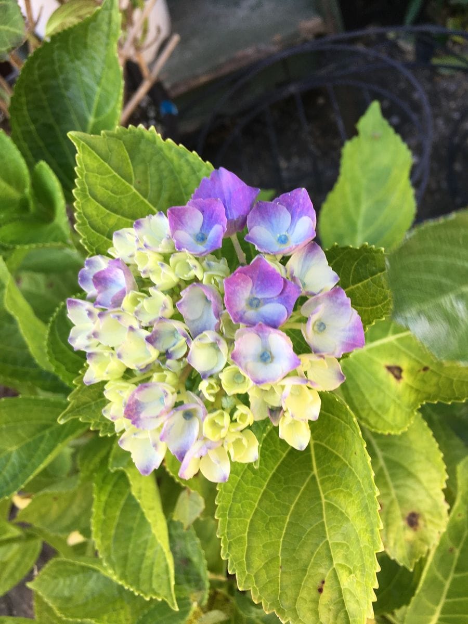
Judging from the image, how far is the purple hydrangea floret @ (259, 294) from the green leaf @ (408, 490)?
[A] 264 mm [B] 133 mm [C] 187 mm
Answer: [C] 187 mm
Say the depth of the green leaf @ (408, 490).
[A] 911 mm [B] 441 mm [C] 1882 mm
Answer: [B] 441 mm
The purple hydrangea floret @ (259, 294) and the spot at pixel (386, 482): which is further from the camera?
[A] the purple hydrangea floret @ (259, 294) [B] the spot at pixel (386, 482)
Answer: [B] the spot at pixel (386, 482)
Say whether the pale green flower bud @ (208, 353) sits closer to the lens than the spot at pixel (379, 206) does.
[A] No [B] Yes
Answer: [B] Yes
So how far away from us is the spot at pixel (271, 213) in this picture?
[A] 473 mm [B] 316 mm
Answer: [B] 316 mm
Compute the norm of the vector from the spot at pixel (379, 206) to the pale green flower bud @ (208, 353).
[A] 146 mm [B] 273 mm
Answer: [B] 273 mm
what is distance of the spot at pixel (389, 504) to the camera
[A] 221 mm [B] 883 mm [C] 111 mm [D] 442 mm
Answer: [D] 442 mm
